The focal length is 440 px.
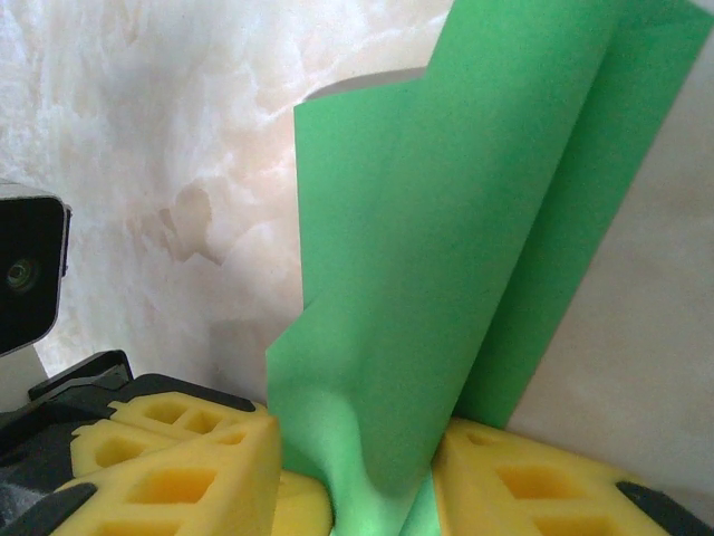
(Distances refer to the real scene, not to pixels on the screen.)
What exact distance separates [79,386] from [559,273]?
0.138m

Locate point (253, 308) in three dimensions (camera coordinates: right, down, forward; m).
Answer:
(-0.032, 0.011, 0.137)

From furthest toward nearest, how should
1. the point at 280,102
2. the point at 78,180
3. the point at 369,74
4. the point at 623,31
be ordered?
the point at 78,180 > the point at 280,102 > the point at 369,74 > the point at 623,31

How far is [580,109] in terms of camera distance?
64mm

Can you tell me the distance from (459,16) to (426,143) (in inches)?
0.78

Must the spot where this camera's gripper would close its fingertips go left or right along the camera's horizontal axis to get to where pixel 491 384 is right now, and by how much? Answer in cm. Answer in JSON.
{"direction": "right", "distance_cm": 2.5}

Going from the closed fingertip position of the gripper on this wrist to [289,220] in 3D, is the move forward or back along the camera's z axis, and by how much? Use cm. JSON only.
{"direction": "forward", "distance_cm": 2.5}

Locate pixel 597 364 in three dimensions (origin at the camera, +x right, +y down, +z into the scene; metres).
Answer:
(0.039, 0.015, 0.071)

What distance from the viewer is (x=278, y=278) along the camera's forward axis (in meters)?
0.126

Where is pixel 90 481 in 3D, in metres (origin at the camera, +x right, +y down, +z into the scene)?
(-0.040, 0.031, 0.065)

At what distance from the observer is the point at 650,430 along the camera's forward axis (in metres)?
0.067

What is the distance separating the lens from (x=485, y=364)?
0.275 ft

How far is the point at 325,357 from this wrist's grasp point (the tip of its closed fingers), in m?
0.020

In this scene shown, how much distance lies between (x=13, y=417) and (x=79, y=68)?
0.170 metres

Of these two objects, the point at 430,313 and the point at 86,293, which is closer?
the point at 430,313

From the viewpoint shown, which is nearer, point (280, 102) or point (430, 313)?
point (430, 313)

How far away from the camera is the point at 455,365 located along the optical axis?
77 mm

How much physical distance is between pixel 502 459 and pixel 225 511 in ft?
0.143

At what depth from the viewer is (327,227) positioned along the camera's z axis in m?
0.106

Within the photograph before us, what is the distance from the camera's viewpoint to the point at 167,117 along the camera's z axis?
6.13 inches

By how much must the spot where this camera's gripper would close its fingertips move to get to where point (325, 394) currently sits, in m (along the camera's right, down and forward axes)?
(-0.008, -0.006, 0.011)

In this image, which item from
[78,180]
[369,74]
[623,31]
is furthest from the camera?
[78,180]

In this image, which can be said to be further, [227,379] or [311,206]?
[227,379]

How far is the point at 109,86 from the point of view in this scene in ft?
0.615

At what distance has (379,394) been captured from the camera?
0.284 feet

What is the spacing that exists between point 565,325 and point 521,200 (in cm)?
2.3

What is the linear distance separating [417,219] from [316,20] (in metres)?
0.059
